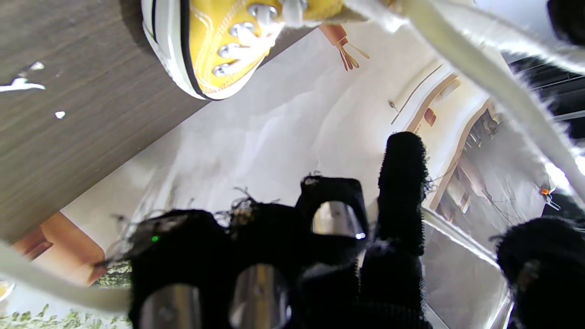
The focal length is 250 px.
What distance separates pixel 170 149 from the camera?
0.434 m

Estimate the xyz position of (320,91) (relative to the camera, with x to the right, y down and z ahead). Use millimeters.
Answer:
(75, -195, 627)

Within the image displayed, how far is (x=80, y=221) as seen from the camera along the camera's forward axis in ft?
1.181

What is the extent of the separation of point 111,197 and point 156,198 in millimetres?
63

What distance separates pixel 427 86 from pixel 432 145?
0.602ft

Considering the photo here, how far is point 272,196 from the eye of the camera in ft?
1.714

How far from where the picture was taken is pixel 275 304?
0.215 feet

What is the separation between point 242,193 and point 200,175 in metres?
0.088

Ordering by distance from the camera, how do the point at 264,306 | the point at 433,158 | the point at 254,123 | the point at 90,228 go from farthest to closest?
the point at 433,158
the point at 254,123
the point at 90,228
the point at 264,306

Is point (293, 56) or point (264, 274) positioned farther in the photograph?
point (293, 56)

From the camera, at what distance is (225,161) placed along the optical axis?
0.487m

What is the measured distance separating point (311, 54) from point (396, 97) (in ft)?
0.915

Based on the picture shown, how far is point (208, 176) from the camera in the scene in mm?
465

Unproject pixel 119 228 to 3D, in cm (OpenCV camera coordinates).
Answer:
(-26.6, 9.3, 38.7)

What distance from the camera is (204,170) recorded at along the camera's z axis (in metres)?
0.463

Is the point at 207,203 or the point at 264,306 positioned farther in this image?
the point at 207,203

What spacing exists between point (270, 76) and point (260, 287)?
56.6 centimetres

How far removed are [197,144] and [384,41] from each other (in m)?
0.553

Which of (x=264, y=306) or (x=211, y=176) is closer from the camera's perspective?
(x=264, y=306)

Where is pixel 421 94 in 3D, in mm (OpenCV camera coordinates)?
(394, -222, 746)

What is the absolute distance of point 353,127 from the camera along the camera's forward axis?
2.118ft

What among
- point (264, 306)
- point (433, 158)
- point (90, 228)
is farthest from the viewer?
point (433, 158)

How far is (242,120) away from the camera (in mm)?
520
